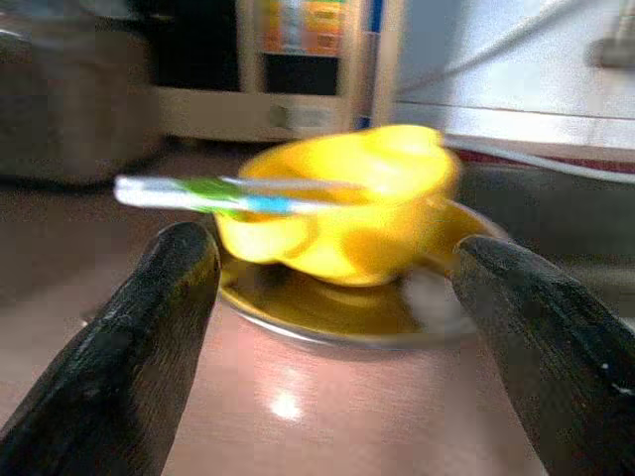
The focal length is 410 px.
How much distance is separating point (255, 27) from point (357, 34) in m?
0.081

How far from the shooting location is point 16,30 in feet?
0.775

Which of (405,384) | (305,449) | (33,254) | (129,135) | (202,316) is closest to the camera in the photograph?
(202,316)

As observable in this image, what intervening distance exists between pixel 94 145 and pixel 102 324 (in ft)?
0.851

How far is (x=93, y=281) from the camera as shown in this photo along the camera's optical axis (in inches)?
8.00

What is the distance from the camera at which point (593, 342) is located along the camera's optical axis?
62 mm

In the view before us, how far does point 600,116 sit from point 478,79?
0.528 feet

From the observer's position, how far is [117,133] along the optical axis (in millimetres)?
294

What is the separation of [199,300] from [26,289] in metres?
0.163

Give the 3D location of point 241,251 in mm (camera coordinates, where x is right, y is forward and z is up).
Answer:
(-33, 166, -6)

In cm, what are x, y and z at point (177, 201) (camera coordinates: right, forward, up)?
(-5.3, 14.7, 1.3)

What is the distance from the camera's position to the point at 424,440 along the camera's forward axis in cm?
13.3

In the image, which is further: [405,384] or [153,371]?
[405,384]

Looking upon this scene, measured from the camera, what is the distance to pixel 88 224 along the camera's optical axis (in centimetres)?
25.4

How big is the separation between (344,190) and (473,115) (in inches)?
13.59

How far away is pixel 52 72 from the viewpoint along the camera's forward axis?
247 millimetres

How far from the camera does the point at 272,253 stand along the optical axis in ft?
0.535

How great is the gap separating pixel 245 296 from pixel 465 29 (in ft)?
1.403

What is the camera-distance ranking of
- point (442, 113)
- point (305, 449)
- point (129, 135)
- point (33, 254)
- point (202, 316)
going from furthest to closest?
point (442, 113)
point (129, 135)
point (33, 254)
point (305, 449)
point (202, 316)

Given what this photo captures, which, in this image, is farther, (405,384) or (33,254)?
(33,254)

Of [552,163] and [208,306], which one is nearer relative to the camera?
[208,306]

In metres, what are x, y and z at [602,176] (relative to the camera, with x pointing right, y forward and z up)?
(0.301, 0.428, 0.064)

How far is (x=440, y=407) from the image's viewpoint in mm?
144
